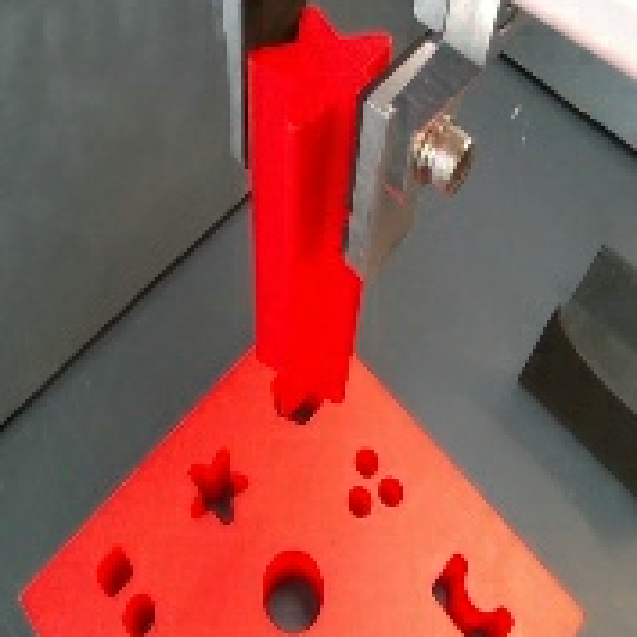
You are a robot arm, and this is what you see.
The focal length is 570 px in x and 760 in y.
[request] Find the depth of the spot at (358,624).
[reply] 32.2 cm.
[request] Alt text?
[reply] A gripper holds a red star-shaped peg above a red board with variously shaped holes.
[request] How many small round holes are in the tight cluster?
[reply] There are three small round holes in the cluster.
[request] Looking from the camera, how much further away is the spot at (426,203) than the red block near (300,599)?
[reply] 15.5 cm.
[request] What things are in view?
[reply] A red star-shaped peg, a red board with shaped holes, metal gripper fingers with a screw, and a black block on a dark grey surface are in view.
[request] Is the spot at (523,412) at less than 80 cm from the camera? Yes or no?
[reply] Yes.
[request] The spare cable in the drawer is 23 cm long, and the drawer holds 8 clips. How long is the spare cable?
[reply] 23 cm
